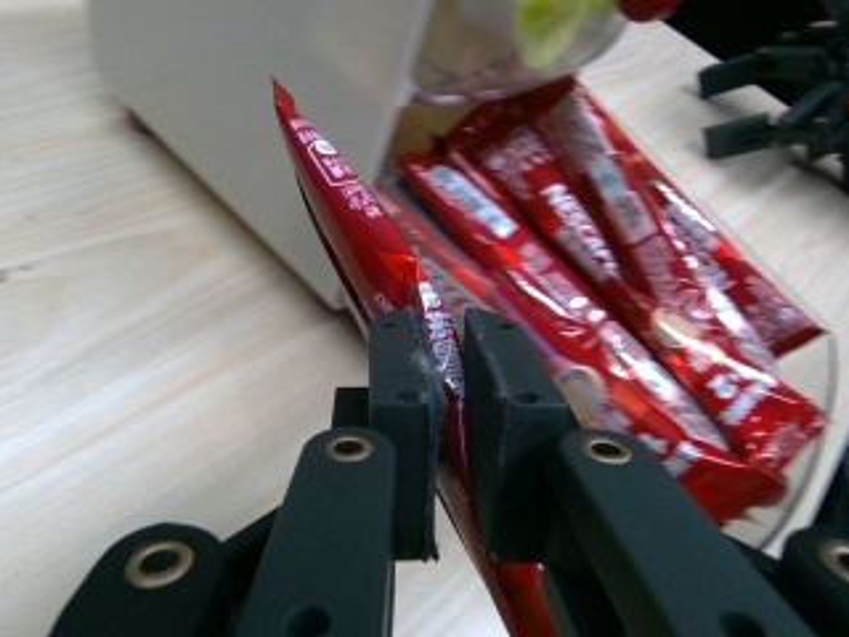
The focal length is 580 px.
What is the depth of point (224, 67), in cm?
18.5
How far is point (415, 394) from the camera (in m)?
0.079
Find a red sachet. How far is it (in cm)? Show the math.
Location: (566, 319)
Edges: (407, 155), (755, 506)
Size in pixels = sqrt((755 - 407)^2 + (506 - 155)^2) = 494 px
Actual size: about 14.6 cm
Distance = focal length * actual size / size in pixels = 580 * 14.6 / 494 = 17.1 cm
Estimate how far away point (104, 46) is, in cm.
23.0
